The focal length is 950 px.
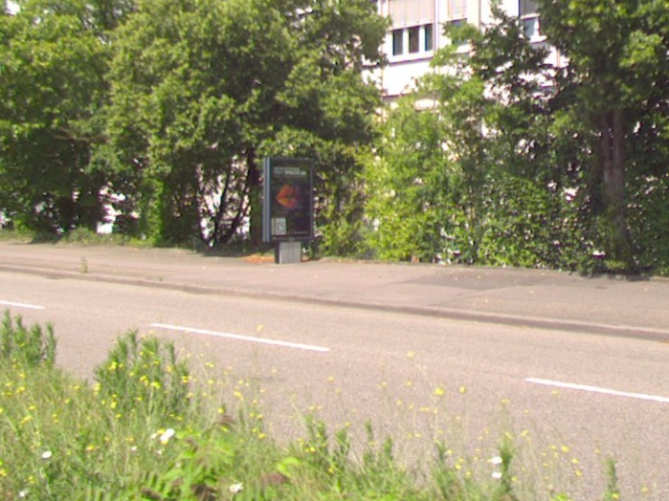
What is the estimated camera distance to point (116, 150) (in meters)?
27.8

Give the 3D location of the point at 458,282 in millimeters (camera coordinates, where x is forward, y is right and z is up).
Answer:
(17181, 2266, -564)

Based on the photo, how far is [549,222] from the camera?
1797cm

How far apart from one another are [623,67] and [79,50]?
61.2 feet

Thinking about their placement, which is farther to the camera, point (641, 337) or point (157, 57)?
point (157, 57)

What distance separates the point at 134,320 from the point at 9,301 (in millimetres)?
3842

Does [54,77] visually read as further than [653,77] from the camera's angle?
Yes

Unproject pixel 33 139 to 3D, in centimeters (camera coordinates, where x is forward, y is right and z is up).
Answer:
(3140, -957, 353)

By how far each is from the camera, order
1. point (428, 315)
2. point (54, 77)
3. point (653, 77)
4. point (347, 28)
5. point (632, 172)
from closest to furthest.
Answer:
1. point (428, 315)
2. point (632, 172)
3. point (653, 77)
4. point (347, 28)
5. point (54, 77)

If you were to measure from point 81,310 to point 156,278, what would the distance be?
17.1 feet

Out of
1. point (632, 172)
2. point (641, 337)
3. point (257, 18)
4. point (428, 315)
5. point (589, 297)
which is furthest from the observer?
point (257, 18)

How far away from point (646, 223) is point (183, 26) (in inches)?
473

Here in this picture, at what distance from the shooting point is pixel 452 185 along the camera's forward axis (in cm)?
1966

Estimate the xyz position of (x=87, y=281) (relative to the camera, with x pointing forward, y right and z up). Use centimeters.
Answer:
(2028, -503, -59)

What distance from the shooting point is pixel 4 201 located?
3498 cm

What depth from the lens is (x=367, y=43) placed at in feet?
83.6

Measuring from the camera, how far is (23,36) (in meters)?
29.8

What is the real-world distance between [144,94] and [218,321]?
47.6 ft

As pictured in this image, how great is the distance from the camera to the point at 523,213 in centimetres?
1843

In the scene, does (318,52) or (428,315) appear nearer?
(428,315)

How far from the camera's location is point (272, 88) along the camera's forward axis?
932 inches

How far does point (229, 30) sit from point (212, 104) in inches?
70.0

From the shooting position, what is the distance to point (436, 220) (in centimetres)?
2013
